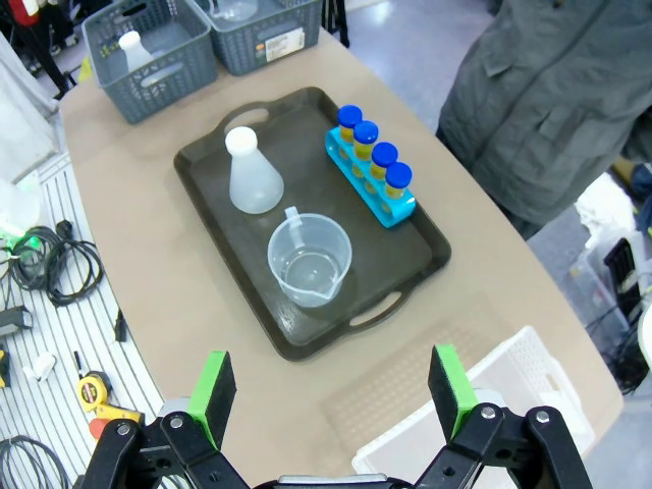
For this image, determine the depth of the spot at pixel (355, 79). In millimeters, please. That's 660 millimeters.
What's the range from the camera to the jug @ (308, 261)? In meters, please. I'd say 0.525 meters.
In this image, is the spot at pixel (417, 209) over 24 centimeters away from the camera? Yep
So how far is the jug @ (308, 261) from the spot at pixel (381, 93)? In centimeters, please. About 36.1 centimeters, straight-line.
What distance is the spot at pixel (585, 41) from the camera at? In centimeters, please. Looks like 36.6 centimeters.
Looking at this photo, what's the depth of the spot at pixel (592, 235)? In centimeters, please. It's about 147.5 centimeters away.
